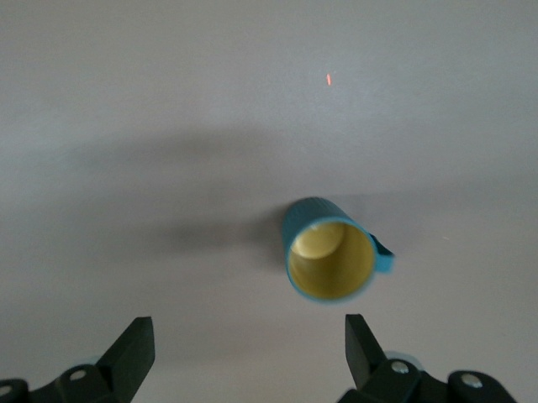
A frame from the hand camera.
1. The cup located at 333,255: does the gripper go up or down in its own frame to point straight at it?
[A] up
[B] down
B
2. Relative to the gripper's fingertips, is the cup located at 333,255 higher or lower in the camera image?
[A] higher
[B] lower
A
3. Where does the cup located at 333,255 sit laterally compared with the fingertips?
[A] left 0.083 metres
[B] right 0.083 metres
B
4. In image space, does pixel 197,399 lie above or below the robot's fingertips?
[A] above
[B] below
B
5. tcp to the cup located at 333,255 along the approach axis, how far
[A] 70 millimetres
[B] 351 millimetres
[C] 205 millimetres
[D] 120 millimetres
C
